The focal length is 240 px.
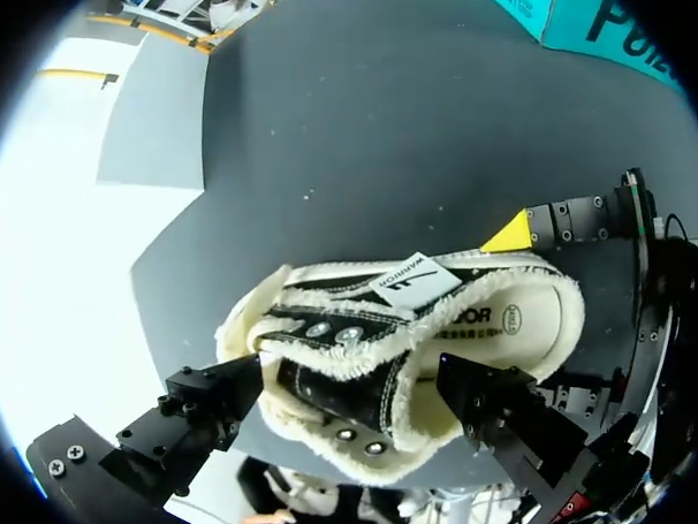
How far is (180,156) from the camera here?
21.5cm

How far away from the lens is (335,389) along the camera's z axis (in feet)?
0.321

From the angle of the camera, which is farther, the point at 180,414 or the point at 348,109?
the point at 348,109

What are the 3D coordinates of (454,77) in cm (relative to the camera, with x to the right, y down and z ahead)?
(8.1, -14.5, 13.6)

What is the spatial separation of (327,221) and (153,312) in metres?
0.407

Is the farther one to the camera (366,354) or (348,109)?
(348,109)

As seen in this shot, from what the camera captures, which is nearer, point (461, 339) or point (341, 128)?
point (461, 339)

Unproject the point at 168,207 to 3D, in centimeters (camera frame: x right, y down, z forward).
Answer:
(-22.8, -7.2, 24.1)

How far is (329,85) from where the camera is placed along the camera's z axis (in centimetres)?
17.6

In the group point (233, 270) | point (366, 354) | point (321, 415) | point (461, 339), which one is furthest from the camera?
point (233, 270)

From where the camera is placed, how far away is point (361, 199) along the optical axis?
0.574 feet

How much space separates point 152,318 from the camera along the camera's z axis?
35.2 cm

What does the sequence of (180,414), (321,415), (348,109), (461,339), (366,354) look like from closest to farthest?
(180,414)
(366,354)
(321,415)
(461,339)
(348,109)

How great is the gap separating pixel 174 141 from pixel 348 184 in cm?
22.4

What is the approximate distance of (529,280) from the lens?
95 millimetres

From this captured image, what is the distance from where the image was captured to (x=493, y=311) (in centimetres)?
12.1

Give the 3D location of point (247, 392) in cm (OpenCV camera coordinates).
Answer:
(-4.2, 5.3, 8.4)

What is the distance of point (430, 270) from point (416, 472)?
0.713 ft

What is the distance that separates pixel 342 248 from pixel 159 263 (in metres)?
0.332

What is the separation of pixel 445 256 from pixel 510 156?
0.293 feet

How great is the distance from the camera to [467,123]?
13.9cm

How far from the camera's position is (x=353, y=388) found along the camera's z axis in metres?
0.093

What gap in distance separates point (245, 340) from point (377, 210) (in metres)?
0.123
